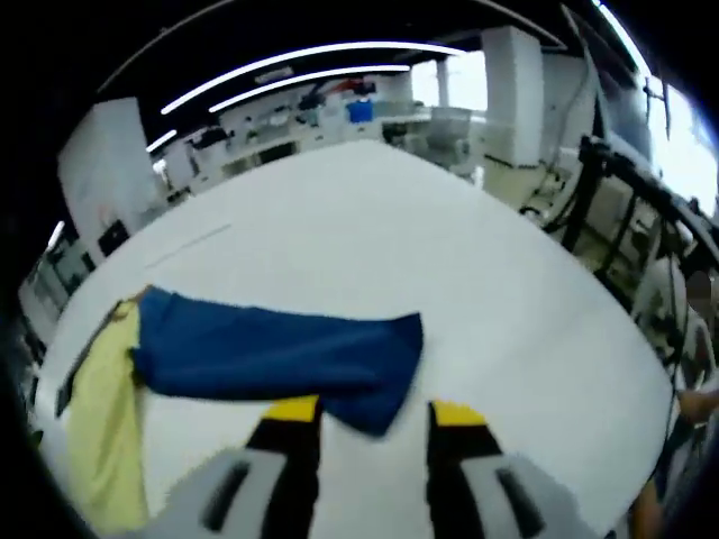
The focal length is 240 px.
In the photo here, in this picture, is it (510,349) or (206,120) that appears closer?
(510,349)

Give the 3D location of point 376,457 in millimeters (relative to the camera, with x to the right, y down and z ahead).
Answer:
(4, 92, 106)

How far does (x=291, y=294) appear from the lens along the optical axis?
0.201m

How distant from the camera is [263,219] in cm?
35.5

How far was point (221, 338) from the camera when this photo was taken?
0.593ft

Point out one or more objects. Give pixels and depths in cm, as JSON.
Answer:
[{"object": "blue sleeve", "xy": [275, 354], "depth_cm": 16.1}]

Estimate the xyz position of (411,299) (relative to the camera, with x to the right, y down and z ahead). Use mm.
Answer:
(32, 7, 176)

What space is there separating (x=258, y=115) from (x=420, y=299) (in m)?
5.889

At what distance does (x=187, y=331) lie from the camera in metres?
0.197

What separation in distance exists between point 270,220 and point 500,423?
38.2 cm

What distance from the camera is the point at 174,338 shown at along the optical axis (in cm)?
19.1

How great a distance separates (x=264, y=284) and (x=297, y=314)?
6.4cm

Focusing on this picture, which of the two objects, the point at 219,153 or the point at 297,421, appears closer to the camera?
the point at 297,421

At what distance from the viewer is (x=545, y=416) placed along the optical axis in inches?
3.91

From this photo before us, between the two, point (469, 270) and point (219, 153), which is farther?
point (219, 153)

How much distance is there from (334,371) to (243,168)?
2872 millimetres

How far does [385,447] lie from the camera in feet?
0.359

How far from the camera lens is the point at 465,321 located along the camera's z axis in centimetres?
15.6
